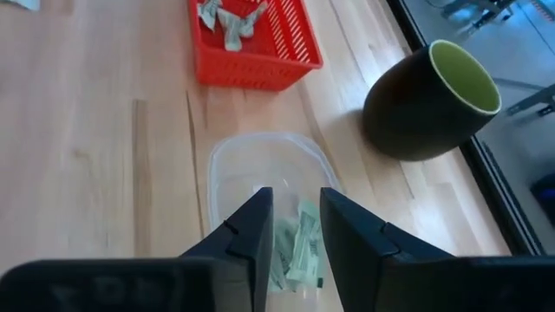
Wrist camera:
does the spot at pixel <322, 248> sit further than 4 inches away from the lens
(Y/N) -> Y
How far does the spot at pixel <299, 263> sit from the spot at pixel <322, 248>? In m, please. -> 0.026 metres
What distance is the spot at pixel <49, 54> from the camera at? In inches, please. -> 8.5 inches
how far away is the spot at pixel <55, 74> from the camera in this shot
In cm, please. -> 21.0 centimetres
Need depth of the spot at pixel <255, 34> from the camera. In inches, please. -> 12.4 inches
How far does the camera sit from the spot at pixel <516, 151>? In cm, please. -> 218.1 centimetres
